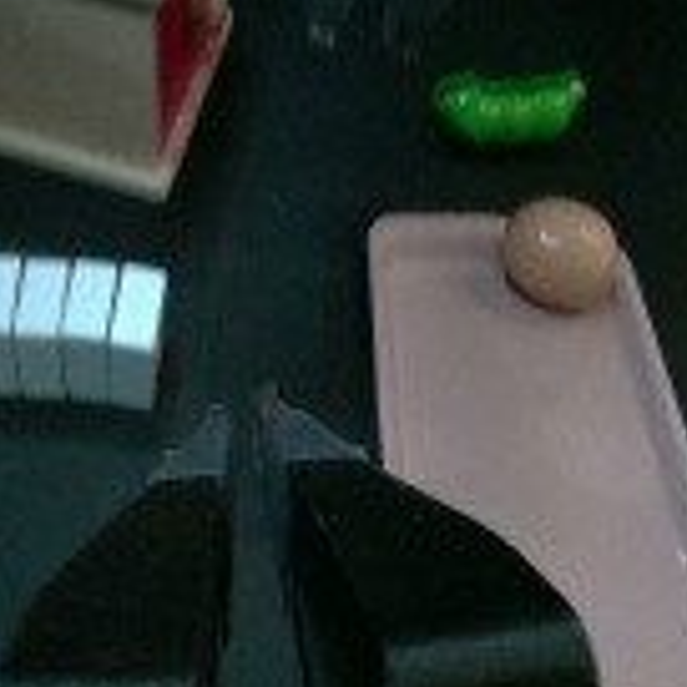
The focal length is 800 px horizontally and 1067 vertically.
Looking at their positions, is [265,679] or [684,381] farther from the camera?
[684,381]

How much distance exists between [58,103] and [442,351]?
0.738 feet

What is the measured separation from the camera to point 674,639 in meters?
0.34

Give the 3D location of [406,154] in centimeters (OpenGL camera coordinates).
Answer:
(3.5, 8.2, -46.4)

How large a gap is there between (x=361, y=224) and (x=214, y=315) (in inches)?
3.65

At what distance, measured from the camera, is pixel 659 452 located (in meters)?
0.39

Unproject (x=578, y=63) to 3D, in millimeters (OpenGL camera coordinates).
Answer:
(148, 135, -528)

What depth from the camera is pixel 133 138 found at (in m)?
0.41

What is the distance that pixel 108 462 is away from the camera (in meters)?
0.34

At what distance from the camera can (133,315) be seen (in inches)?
13.27

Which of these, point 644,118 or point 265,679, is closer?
point 265,679

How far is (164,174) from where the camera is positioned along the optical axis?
1.359 ft

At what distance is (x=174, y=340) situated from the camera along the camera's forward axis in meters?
0.38

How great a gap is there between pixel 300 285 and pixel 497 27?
22.4 cm

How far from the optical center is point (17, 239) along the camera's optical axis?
1.285 feet

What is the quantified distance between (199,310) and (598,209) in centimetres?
23.1

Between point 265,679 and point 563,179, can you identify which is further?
point 563,179

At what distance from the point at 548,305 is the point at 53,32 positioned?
0.897ft

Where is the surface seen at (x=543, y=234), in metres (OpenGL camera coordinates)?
(0.097, 0.041, -0.409)

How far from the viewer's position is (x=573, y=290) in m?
0.41

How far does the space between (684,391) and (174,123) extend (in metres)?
0.28
